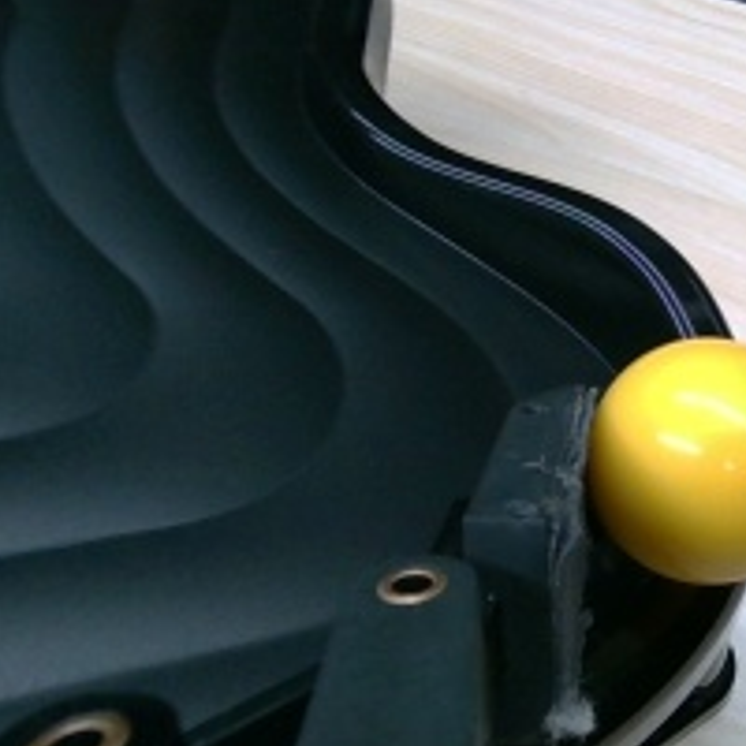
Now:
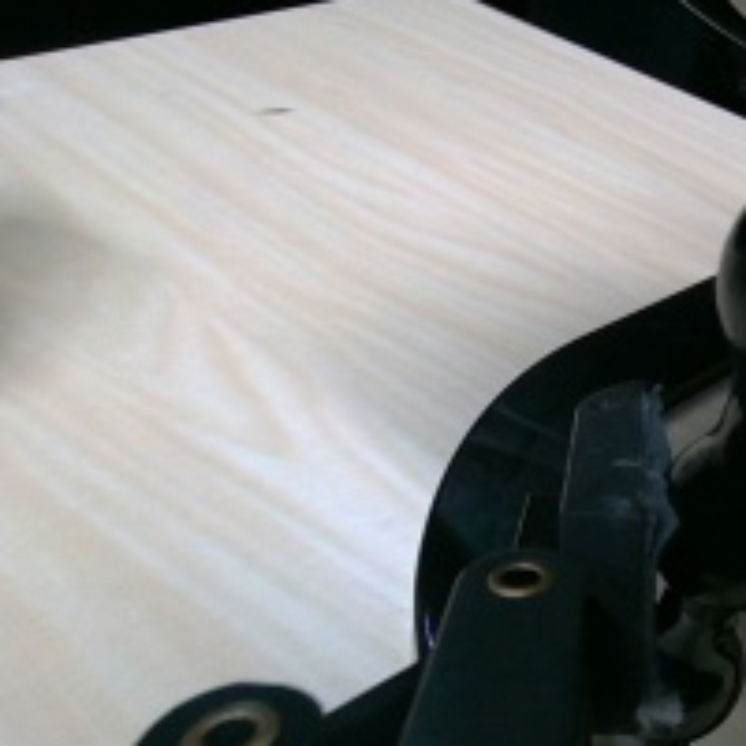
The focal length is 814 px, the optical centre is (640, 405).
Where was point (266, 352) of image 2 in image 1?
out of view
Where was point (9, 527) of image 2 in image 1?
out of view
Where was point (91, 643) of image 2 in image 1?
out of view
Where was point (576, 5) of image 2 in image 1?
out of view
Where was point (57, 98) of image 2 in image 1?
out of view
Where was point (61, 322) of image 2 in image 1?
out of view
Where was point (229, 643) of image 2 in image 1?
out of view
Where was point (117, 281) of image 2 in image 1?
out of view
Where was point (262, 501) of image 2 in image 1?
out of view
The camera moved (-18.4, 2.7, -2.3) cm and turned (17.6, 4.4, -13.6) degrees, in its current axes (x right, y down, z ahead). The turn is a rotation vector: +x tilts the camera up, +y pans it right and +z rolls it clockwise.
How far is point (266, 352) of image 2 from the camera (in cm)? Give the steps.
In image 1: out of view, so can't triangulate
Depth ≈ 27.6 cm
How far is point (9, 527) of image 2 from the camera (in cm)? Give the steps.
In image 1: out of view, so can't triangulate
Depth ≈ 21.1 cm
